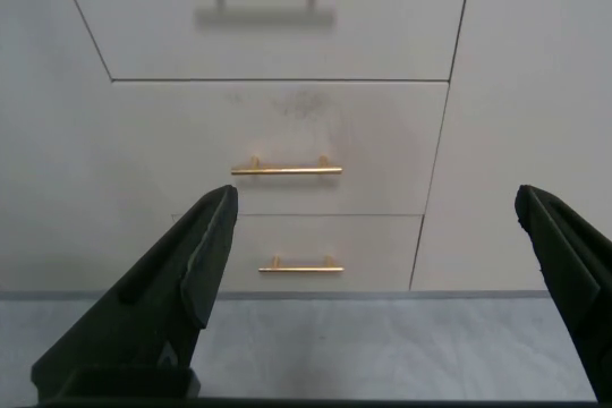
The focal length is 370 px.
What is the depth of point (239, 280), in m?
0.73
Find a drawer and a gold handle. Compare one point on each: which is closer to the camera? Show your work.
Drawer: at (166, 39), depth ≈ 39.7 cm
Gold handle: at (329, 268), depth ≈ 68.0 cm
Comparison: 39.7 < 68.0
Closer to the camera: drawer
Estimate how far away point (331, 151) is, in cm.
50.8
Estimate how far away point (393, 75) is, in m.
0.43
